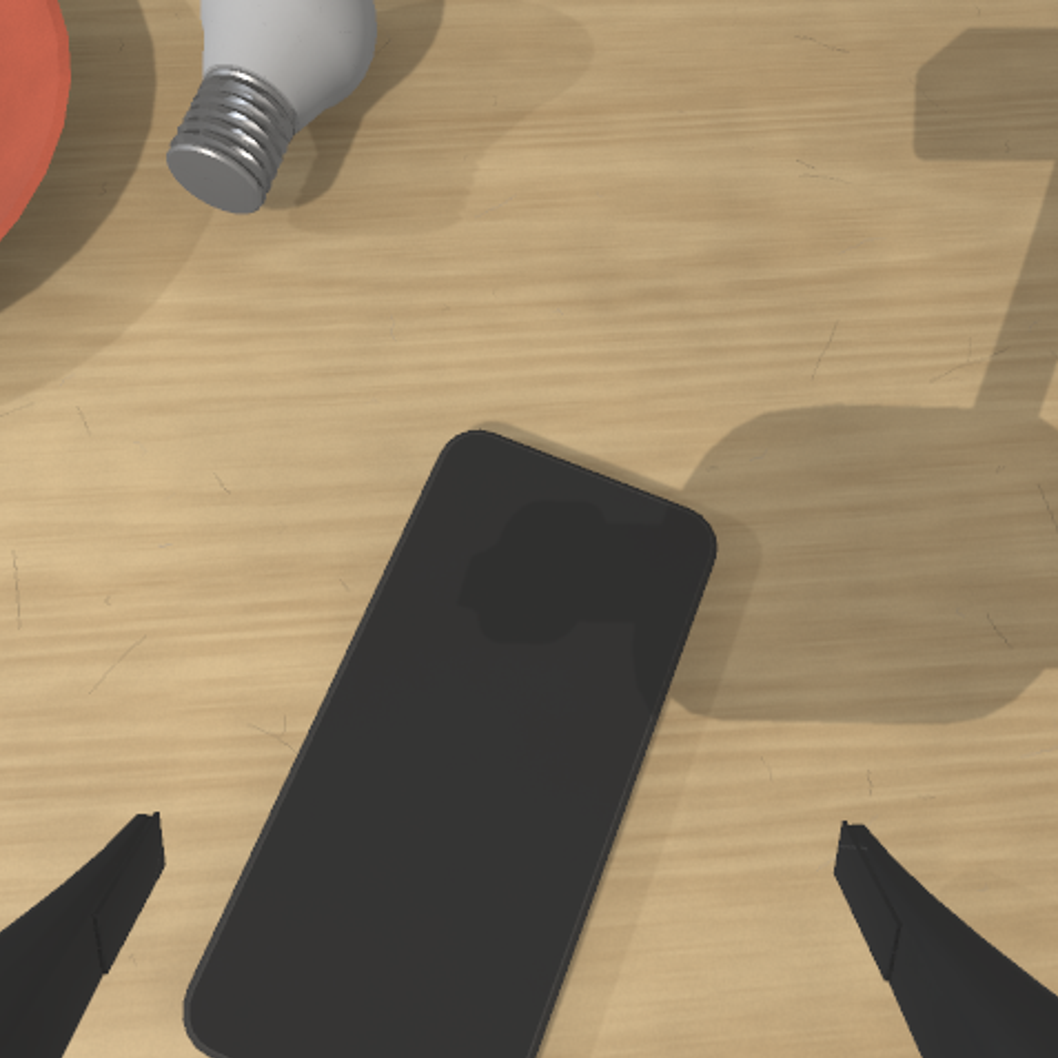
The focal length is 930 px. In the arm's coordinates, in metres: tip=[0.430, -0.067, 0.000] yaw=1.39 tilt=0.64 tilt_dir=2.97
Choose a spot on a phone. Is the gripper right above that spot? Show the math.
Phone: at (460, 775)
Going straight down, the gripper lands at: (506, 835)
Gap right in the picture ≈ -0.011 m
Gap up in the picture ≈ 0.013 m
Picture right, in the arm's axes = (cos(yaw), sin(yaw)) = (cos(1.39), sin(1.39)) = (0.180, 0.984)
Picture up, in the arm's axes = (-sin(yaw), cos(yaw)) = (-0.984, 0.180)
Move = gap right · picture right + gap up · picture up = -0.011 · (0.180, 0.984) + 0.013 · (-0.984, 0.180) = (-0.015, -0.008) m
Target = tip + move = (0.430, -0.067) + (-0.015, -0.008) = (0.415, -0.075) m
Distance to move = √((-0.015)² + (-0.008)²) = 0.017 m
Lined up (within 0.02 m)? 0.017 < 0.02, so yes
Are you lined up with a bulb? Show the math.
Bulb: at (265, 89)
Going straight down, the gripper lands at: (506, 835)
Gap right in the picture ≈ -0.065 m
Gap up in the picture ≈ 0.179 m
Picture right, in the arm's axes = (cos(yaw), sin(yaw)) = (cos(1.39), sin(1.39)) = (0.180, 0.984)
Picture up, in the arm's axes = (-sin(yaw), cos(yaw)) = (-0.984, 0.180)
Move = gap right · picture right + gap up · picture up = -0.065 · (0.180, 0.984) + 0.179 · (-0.984, 0.180) = (-0.188, -0.032) m
Target = tip + move = (0.430, -0.067) + (-0.188, -0.032) = (0.242, -0.099) m
Distance to move = √((-0.188)² + (-0.032)²) = 0.191 m
Lined up (within 0.02 m)? 0.191 ≥ 0.02, so no
